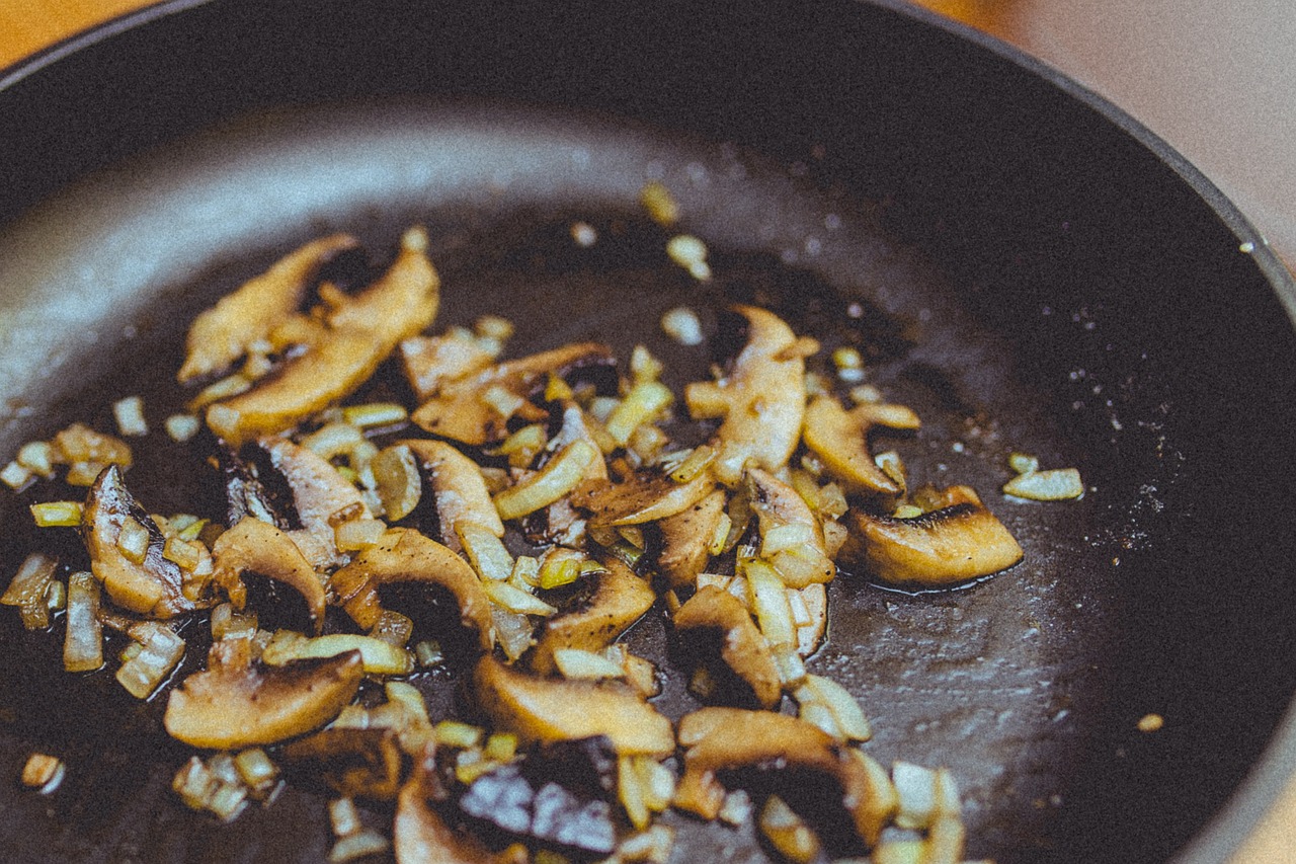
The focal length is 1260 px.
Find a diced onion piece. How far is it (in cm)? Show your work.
Position in the image: (547, 481)
Edges: (500, 516), (595, 449)
Apparent span = √((595 - 500)² + (516 - 449)²) = 116 px
Actual span ≈ 1.9 cm
Distance = focal length × actual span / apparent span = 1260 × 1.9 / 116 = 20.6 cm
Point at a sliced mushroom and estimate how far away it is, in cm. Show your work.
Position in the image: (338, 347)
Edges: (227, 442), (434, 270)
Apparent span = √((434 - 227)² + (442 - 270)²) = 269 px
Actual span ≈ 4.7 cm
Distance = focal length × actual span / apparent span = 1260 × 4.7 / 269 = 22.0 cm
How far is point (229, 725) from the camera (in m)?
0.178
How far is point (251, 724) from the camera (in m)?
0.177
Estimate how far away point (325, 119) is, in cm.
26.1
